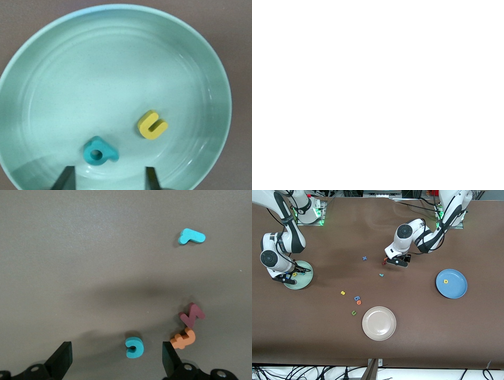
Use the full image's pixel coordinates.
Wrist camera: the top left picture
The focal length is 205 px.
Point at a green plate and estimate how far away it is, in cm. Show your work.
Location: (28, 81)
Edges: (2, 168), (218, 58)
Span in pixels = sqrt((218 - 2)**2 + (168 - 58)**2) = 242 px
Physical span ~ 19.2 cm
Depth = focal length * physical span / span in pixels = 205 * 19.2 / 242 = 16.3 cm
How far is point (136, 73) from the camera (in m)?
0.176
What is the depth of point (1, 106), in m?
0.149
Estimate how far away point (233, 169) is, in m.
0.241
